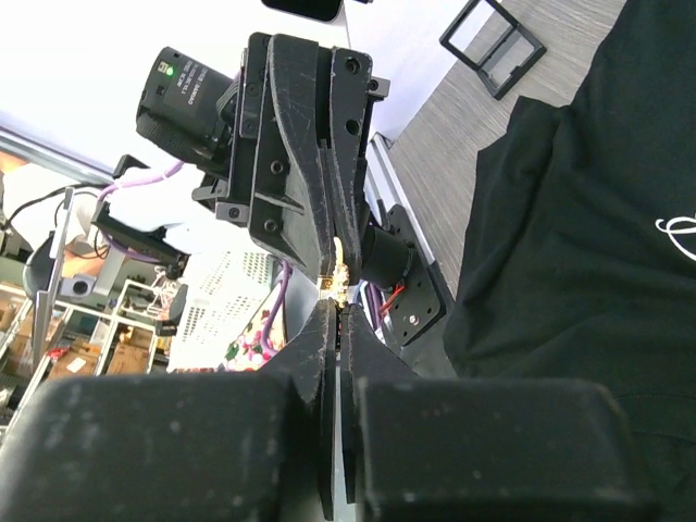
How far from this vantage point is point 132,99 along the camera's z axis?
2.022ft

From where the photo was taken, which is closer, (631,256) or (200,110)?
(200,110)

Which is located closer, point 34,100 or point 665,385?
point 665,385

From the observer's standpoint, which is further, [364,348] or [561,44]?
[561,44]

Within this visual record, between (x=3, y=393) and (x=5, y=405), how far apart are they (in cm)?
10.1

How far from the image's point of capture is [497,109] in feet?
1.58

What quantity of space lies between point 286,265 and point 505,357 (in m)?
0.54

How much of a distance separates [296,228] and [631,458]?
6.84 inches

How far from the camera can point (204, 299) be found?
109.8 cm

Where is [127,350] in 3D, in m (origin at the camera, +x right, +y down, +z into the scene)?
(-1.998, 0.811, 3.807)

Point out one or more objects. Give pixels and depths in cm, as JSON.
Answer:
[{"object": "garment", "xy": [587, 273], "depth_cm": 30.5}]

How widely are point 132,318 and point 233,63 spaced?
406.6 cm

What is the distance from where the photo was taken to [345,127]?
0.638ft

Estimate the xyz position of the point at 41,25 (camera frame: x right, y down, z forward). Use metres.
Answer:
(-0.389, -0.297, 0.533)

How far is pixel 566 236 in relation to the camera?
338 mm

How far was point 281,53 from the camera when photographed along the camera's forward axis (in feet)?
0.64

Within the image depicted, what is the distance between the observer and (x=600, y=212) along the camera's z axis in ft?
1.04

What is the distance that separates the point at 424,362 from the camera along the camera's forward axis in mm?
428
